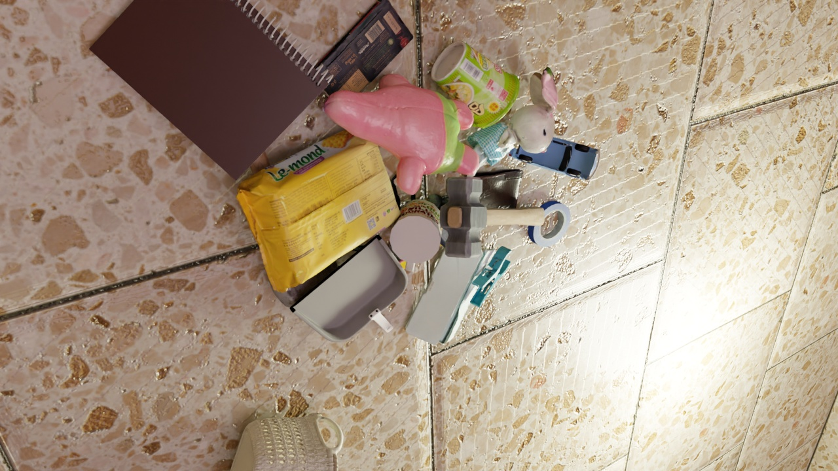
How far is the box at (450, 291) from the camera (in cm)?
109.5
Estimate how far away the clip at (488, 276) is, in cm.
109.1
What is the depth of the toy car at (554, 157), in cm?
102.3
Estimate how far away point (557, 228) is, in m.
1.16
